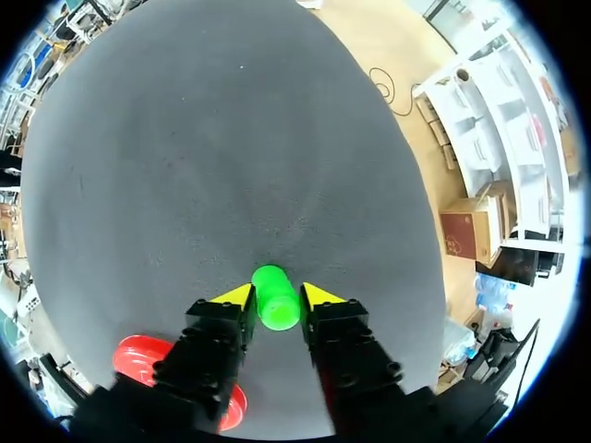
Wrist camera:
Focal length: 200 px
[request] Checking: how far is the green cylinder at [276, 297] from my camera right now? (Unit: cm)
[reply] It's about 9.4 centimeters away.
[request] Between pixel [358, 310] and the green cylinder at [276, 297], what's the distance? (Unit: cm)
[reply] The distance is about 4.2 centimeters.
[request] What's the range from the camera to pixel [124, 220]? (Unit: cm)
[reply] It's roughly 13.5 centimeters from the lens.
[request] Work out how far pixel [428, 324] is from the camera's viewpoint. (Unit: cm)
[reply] The depth is 15.8 centimeters.
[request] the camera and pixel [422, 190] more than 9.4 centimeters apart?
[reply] Yes.
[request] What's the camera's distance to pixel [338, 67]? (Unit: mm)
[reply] Estimated at 147 millimeters.
